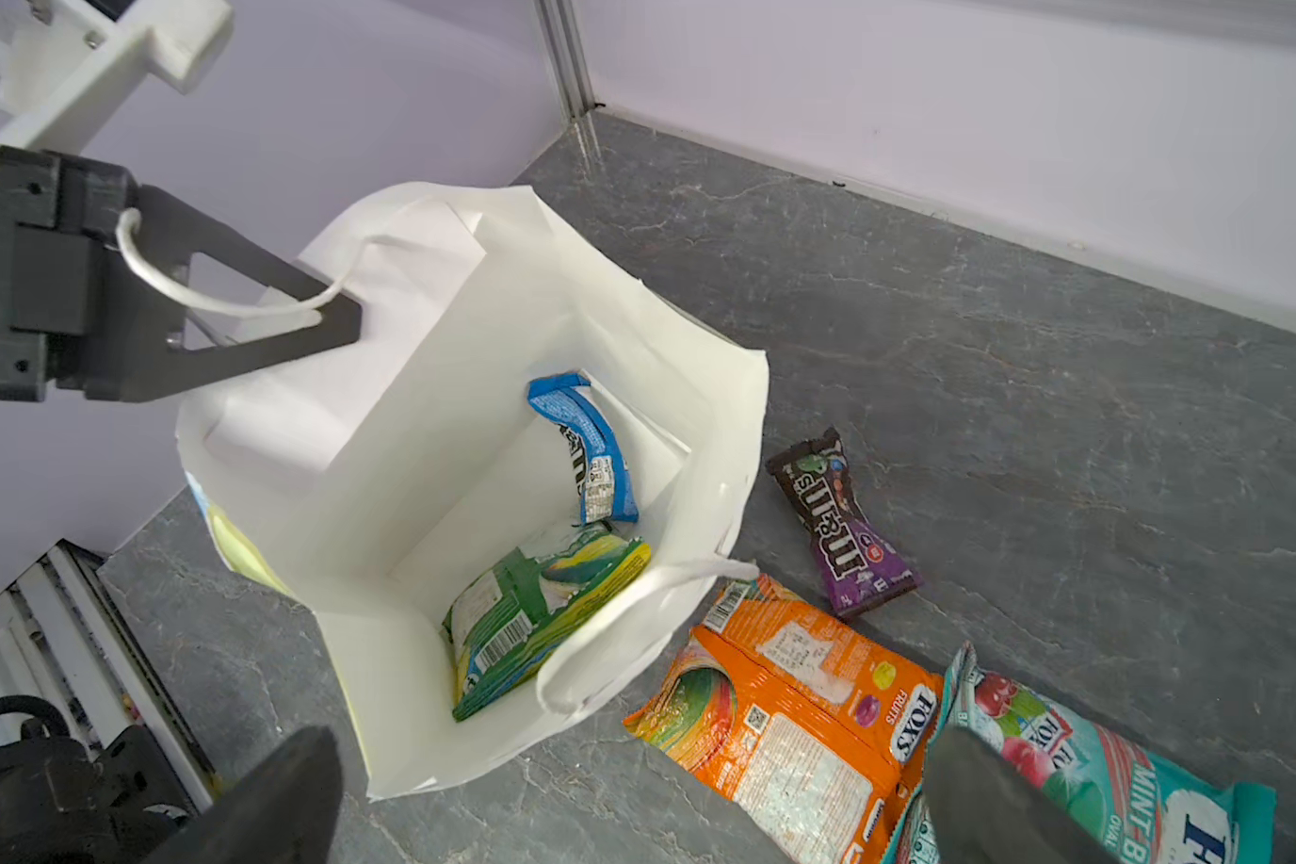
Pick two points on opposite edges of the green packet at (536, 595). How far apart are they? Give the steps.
Actual size ≈ 12.8 cm
Edge pixels: (455, 672), (611, 526)
Size in the image = sqrt((611 - 455)^2 + (672 - 526)^2) = 214 px
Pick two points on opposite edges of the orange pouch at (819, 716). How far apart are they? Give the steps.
Actual size ≈ 11.7 cm
Edge pixels: (749, 814), (873, 643)
Size in the image = sqrt((873 - 749)^2 + (814 - 643)^2) = 211 px
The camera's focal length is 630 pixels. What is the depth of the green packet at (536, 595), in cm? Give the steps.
Depth = focal length * actual size / size in the image = 630 * 12.8 / 214 = 37.7 cm
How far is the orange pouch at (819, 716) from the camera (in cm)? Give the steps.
Depth = focal length * actual size / size in the image = 630 * 11.7 / 211 = 34.9 cm
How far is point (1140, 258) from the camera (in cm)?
52.6
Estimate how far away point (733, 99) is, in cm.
70.1
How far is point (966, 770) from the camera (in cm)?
8.6
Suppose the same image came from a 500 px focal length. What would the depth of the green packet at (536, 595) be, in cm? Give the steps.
Depth = focal length * actual size / size in the image = 500 * 12.8 / 214 = 29.9 cm
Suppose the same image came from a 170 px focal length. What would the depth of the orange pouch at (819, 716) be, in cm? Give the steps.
Depth = focal length * actual size / size in the image = 170 * 11.7 / 211 = 9.4 cm
